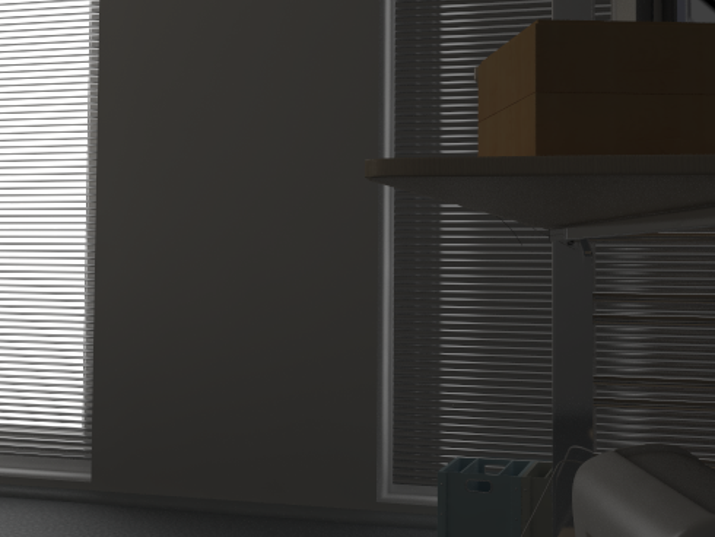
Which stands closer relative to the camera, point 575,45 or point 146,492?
point 575,45

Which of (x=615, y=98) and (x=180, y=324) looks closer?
(x=615, y=98)

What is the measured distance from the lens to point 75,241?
375 cm

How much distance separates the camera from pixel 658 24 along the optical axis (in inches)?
42.0

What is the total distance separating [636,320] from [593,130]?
1.35 m

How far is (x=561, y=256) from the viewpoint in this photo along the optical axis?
7.77 ft

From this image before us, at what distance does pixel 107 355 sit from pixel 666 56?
8.73 feet

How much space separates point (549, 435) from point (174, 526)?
960 millimetres

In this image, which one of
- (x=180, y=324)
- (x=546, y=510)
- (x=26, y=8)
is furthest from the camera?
(x=26, y=8)

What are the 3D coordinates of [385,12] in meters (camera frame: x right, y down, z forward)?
(0.08, -0.68, 3.41)

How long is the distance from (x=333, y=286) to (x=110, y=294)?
0.64m

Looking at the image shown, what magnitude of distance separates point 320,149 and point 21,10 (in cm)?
104

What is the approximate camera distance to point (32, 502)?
349 cm

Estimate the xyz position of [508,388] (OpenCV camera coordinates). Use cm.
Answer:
(38, 30, 332)

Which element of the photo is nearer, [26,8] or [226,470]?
[226,470]

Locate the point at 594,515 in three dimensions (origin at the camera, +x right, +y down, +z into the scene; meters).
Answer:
(0.25, 0.26, 1.42)

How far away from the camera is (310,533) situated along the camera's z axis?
318 centimetres

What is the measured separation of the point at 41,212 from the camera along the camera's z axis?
3778 millimetres

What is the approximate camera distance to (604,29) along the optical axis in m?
1.06

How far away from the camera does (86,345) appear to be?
3.60 metres

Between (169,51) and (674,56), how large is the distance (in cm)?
257

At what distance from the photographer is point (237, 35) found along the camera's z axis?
343cm

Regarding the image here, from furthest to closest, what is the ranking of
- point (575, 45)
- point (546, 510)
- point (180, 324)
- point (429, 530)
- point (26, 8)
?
1. point (26, 8)
2. point (180, 324)
3. point (429, 530)
4. point (546, 510)
5. point (575, 45)
